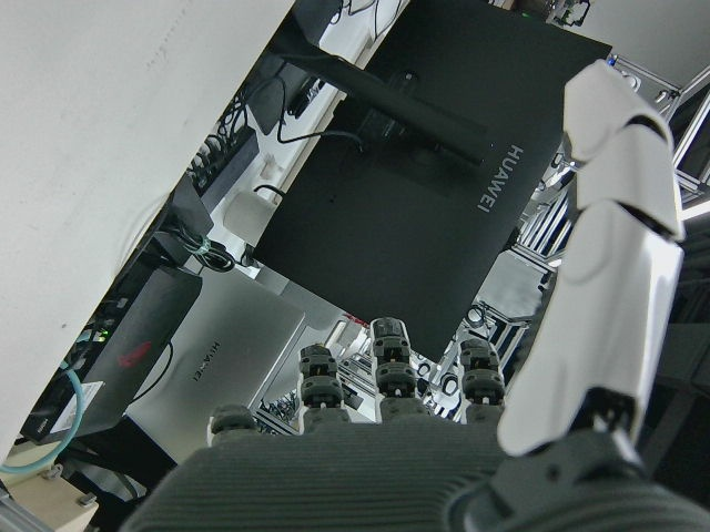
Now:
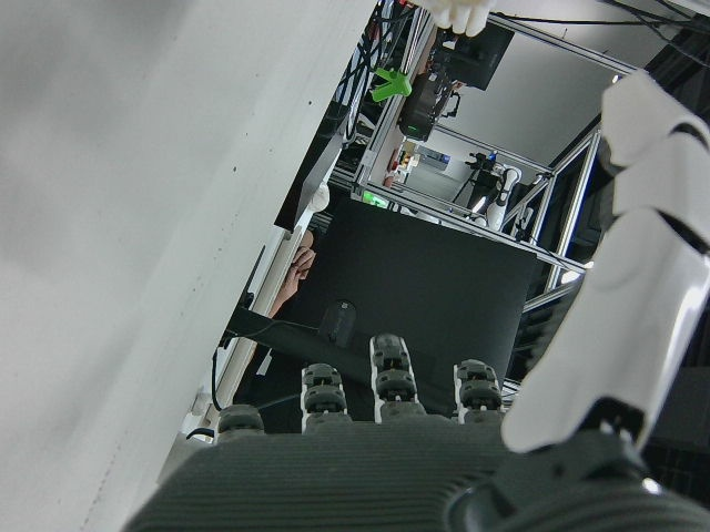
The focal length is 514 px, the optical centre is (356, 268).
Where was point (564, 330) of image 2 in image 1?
on the gripper
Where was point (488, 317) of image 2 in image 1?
[547, 102]
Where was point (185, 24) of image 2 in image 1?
out of view
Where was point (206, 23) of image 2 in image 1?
out of view
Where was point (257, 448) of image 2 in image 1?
on the gripper
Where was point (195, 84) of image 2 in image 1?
out of view
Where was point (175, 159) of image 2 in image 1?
out of view
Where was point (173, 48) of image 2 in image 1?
out of view
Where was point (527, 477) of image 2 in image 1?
on the gripper
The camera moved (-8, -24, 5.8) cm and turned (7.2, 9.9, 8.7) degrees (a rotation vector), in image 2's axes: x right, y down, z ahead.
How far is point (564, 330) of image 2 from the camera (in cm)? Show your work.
Match in image 1: it moves with the camera, so can't triangulate
Depth ~ 10.8 cm
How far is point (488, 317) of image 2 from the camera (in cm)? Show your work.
Match in image 1: (547, 102)
Lens distortion: small
Corrected for the turn = (547, 102) rotated by (-7.2, -9.9, -8.7) degrees = (427, 158)
Shift in y = 158 - 317 = -159 px
Pixels from centre = 158 - 268 = -110 px
Depth = (focal length * move down - pixels from centre * move ahead) / shift = (514 * (-24) - (-110) * 5.8) / (-159) = (-12336 - (-638)) / (-159) = -11698 / (-159) = 73.6 cm
